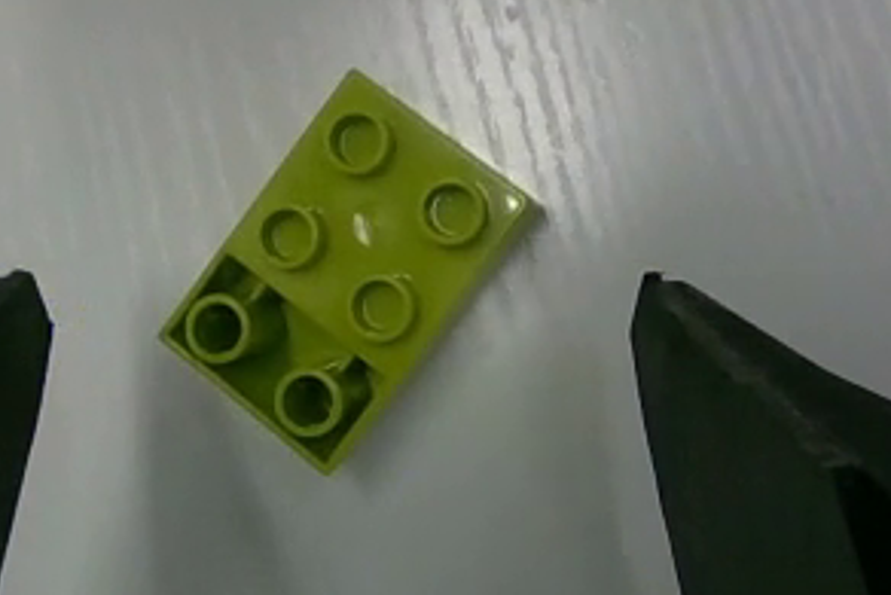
Question: Need the lime green lego's length.
Answer: 1.9 inches

Question: Give your best guess for how wide the lime green lego is.
Answer: 1.3 inches

Question: Depth estimate for the lime green lego, please.
Answer: 6.6 inches

